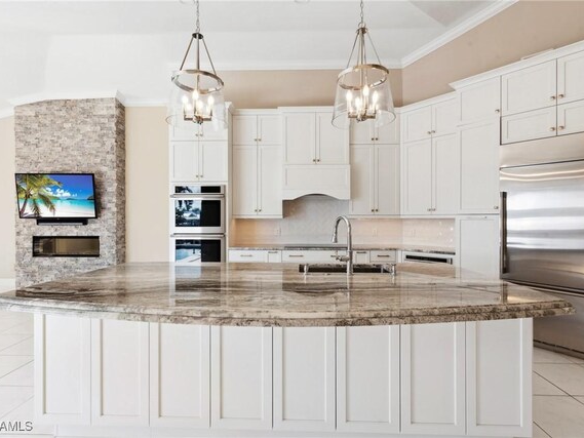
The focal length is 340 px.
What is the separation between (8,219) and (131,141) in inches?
119

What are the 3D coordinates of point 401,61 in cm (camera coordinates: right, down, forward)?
(155, -223, 484)

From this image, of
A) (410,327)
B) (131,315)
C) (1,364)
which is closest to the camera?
(131,315)

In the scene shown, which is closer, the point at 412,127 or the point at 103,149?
the point at 412,127

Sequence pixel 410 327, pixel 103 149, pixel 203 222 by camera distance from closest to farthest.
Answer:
pixel 410 327
pixel 203 222
pixel 103 149

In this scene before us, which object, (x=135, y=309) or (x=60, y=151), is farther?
(x=60, y=151)

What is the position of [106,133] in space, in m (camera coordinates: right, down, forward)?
(-2.81, -1.29, 5.17)

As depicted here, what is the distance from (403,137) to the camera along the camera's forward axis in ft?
14.5

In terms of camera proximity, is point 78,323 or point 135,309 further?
point 78,323

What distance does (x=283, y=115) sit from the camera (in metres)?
4.45

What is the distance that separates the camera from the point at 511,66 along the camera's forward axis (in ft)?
10.8

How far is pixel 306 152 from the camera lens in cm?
443

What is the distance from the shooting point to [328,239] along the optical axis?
15.9 ft

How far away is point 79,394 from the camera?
1.77 meters

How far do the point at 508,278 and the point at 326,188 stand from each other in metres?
2.20

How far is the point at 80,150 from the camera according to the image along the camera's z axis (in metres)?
5.25

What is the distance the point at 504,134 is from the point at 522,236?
1010 mm

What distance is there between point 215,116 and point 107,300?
138 centimetres

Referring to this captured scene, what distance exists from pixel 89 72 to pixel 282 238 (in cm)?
367

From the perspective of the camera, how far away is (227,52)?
4704 millimetres

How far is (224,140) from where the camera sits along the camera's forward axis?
4345mm

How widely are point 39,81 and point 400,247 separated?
5636mm

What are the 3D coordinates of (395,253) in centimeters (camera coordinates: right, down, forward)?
(129, 43, 427)
